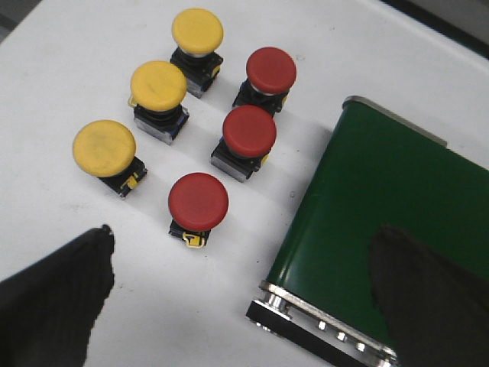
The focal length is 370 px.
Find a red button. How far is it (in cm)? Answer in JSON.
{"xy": [197, 198], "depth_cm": 23.7}
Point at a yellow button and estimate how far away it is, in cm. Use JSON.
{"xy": [104, 145], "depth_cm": 23.9}
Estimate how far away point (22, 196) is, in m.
0.290
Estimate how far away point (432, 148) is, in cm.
28.3
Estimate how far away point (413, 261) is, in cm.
8.6
